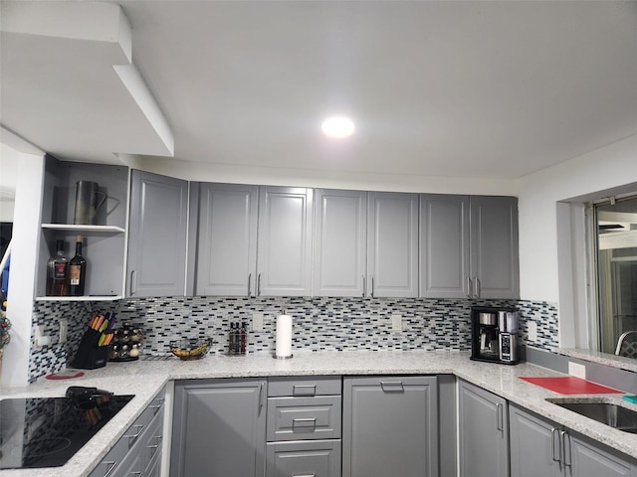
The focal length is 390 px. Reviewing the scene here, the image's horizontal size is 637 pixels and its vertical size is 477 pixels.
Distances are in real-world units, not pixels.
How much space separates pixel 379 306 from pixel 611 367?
1.56 m

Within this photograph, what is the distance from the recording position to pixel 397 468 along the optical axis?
258 cm

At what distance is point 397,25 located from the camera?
4.16ft

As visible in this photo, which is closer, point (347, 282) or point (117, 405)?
point (117, 405)

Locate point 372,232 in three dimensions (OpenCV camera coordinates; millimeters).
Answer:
(419, -50, 3035)

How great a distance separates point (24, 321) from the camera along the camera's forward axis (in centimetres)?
209

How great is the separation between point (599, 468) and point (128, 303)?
2.91 m

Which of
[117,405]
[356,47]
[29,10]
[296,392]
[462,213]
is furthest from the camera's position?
[462,213]

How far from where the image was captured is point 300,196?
2.97 m

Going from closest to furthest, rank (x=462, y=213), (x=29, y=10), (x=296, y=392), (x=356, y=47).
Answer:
(x=29, y=10)
(x=356, y=47)
(x=296, y=392)
(x=462, y=213)

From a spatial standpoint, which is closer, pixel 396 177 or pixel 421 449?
pixel 421 449

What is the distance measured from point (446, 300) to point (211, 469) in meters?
2.17

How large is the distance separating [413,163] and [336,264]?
0.93 metres

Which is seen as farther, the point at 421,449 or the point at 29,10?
the point at 421,449

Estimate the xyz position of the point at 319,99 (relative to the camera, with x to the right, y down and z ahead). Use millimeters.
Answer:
(7, -638, 1806)

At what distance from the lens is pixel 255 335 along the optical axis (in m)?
3.06

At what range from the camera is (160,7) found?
1.20 meters

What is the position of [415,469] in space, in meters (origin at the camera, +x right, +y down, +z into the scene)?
(0.64, 1.53, 2.60)

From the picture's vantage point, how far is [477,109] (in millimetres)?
1905

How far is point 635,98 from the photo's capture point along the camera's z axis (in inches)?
69.0

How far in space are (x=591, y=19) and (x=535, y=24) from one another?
161mm

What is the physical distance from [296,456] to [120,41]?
7.92ft

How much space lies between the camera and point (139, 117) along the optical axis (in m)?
1.69
